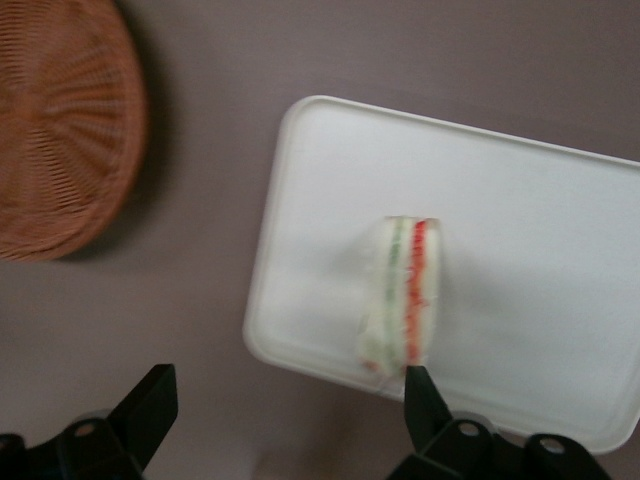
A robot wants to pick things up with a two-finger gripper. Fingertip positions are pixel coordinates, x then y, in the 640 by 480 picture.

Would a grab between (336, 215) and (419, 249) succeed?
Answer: No

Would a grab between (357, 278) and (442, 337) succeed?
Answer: Yes

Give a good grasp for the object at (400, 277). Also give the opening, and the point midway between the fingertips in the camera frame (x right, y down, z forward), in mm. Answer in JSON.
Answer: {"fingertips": [[357, 290], [444, 309]], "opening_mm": 73, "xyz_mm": [65, 45, 322]}

